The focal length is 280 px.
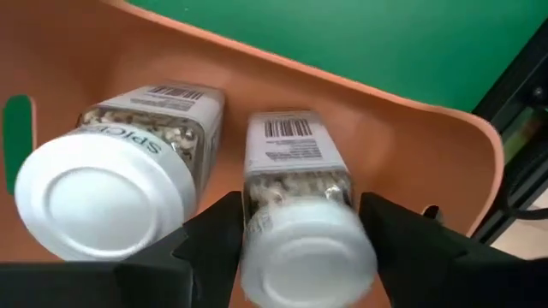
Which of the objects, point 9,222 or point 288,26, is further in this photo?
point 288,26

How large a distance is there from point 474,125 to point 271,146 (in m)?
0.079

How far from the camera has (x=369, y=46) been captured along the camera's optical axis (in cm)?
16.9

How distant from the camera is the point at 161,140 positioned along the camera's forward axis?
0.282ft

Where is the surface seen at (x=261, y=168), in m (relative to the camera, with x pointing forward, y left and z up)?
(0.099, 0.006, -0.005)

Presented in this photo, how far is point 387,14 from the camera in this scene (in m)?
0.162

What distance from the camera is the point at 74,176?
2.95 inches

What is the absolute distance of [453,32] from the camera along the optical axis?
6.60 inches

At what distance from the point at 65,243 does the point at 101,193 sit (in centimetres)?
2.0

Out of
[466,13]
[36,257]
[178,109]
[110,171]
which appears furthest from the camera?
[466,13]

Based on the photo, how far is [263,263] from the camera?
7.6cm

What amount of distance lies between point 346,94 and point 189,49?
3.86 inches

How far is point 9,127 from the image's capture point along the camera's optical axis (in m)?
0.178

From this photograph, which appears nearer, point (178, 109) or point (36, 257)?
point (178, 109)

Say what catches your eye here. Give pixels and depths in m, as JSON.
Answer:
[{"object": "white-capped round jar", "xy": [294, 162], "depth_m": 0.102}]

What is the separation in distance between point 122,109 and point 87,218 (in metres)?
0.038

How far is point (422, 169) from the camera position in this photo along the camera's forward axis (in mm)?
161

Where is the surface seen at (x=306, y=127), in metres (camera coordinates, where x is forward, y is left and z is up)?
(0.137, -0.015, 0.014)
